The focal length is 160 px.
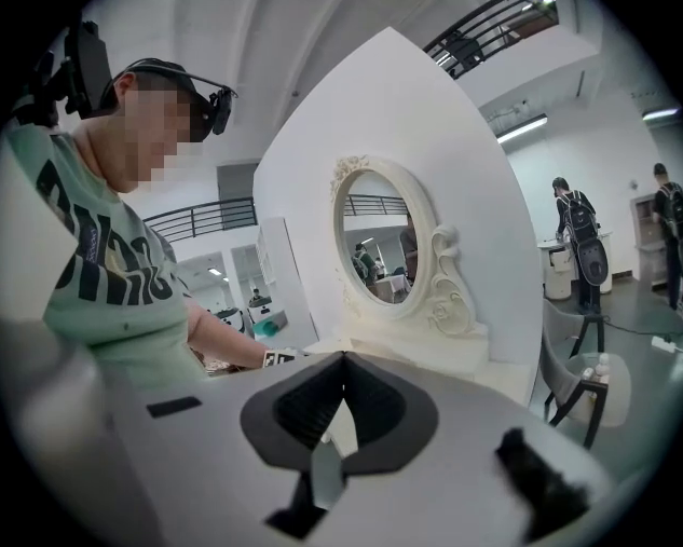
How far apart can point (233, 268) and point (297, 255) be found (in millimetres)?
2740

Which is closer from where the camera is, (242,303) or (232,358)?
(232,358)

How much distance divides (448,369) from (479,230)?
0.372m

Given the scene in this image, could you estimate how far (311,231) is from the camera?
1.204 m

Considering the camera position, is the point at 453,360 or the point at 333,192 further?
the point at 333,192

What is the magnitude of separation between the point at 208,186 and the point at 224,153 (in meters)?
1.010

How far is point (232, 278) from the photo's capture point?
3375 mm

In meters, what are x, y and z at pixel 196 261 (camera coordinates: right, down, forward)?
(-3.507, -0.284, 3.188)

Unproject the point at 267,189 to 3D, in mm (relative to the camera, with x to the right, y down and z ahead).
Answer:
(-1140, -1287, 2202)

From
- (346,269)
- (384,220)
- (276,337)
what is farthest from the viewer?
(276,337)

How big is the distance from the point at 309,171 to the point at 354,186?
0.533 m

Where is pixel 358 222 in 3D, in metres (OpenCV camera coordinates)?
(0.084, -0.248, 0.771)

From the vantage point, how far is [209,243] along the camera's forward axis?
10.544 ft

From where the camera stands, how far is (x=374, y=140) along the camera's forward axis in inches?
21.13

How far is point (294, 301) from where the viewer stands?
1.688 m

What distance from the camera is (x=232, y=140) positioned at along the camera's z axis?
129.45 inches

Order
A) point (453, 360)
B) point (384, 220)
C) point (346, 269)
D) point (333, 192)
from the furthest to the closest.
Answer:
1. point (346, 269)
2. point (333, 192)
3. point (384, 220)
4. point (453, 360)

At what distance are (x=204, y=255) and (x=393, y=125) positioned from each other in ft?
14.090

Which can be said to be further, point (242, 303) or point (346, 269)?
point (242, 303)

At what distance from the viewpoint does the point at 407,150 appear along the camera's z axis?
1.473ft

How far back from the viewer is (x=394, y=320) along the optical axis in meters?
0.642

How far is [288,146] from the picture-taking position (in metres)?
1.229

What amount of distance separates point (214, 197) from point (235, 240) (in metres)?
1.386
